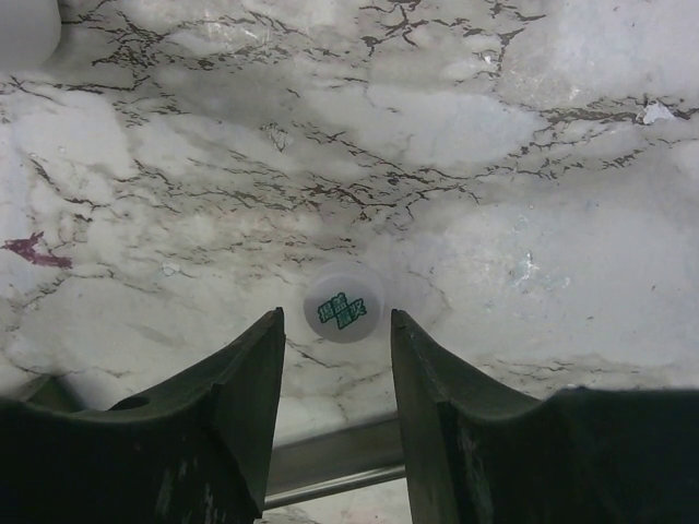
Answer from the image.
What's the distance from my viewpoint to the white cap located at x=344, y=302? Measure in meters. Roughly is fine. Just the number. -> 0.16
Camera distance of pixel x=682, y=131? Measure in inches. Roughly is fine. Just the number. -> 5
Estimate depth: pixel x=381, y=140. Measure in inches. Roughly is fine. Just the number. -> 6
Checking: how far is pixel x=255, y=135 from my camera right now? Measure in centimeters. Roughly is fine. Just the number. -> 15
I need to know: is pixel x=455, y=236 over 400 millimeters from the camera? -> no
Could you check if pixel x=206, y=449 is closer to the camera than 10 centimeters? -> yes
